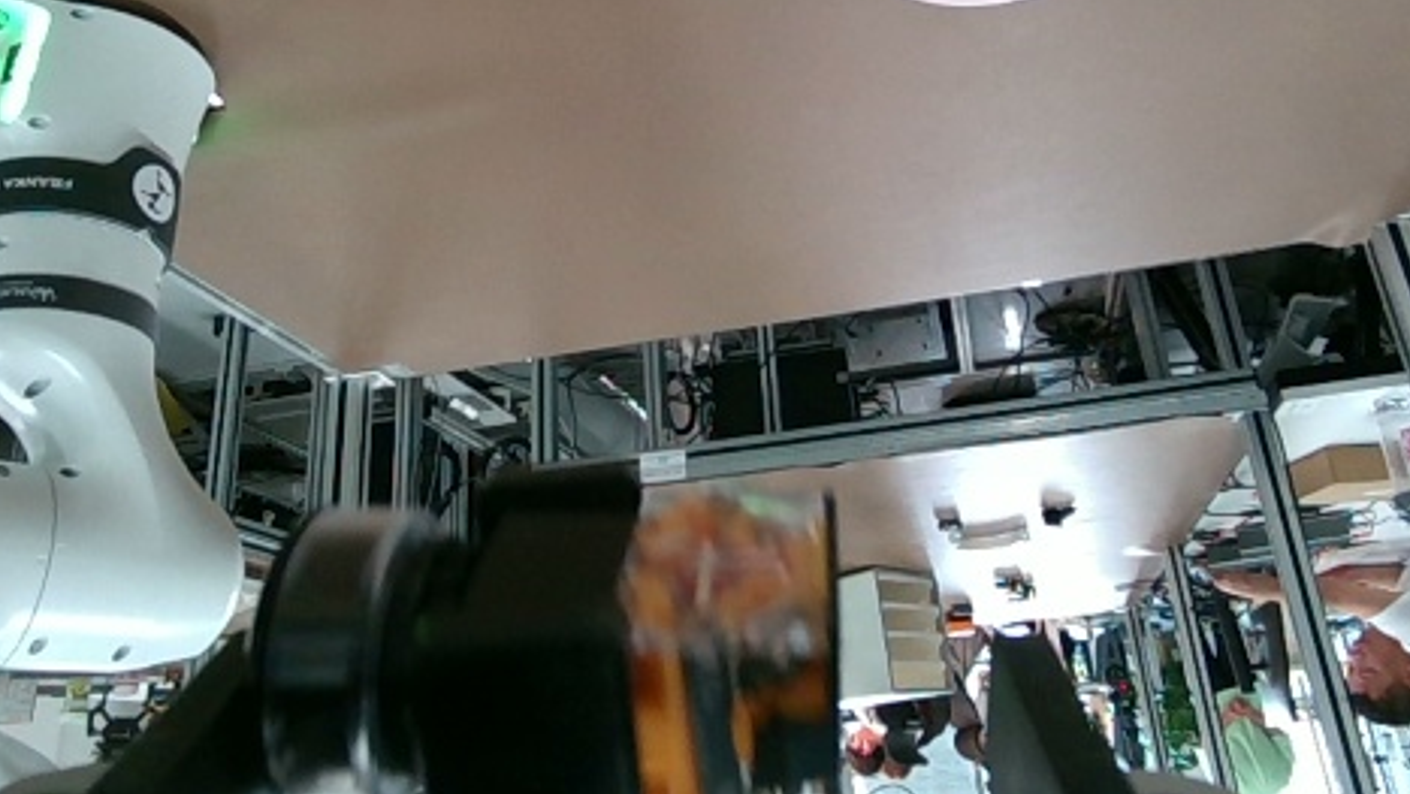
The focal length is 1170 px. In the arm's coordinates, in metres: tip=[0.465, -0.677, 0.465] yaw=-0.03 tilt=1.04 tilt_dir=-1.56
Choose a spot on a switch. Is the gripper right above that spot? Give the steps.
Switch: at (723, 680)
Where the gripper would land: (645, 696)
Error right in the picture: about 0.011 m
Error up in the picture: about 0.023 m
Picture right, in the arm's axes = (cos(yaw), sin(yaw)) = (cos(-0.03), sin(-0.03)) = (1.000, -0.030)
Picture up, in the arm's axes = (-sin(yaw), cos(yaw)) = (0.030, 1.000)
Move = error right * picture right + error up * picture up = 0.011 * (1.000, -0.030) + 0.023 * (0.030, 1.000) = (0.012, 0.023) m
Goal = tip + move = (0.465, -0.677) + (0.012, 0.023) = (0.477, -0.654) m
Length of the move = sqrt(0.012^2 + 0.023^2) = 0.026 m
Lined up (within 0.02 m)? 0.026 >= 0.02, so no
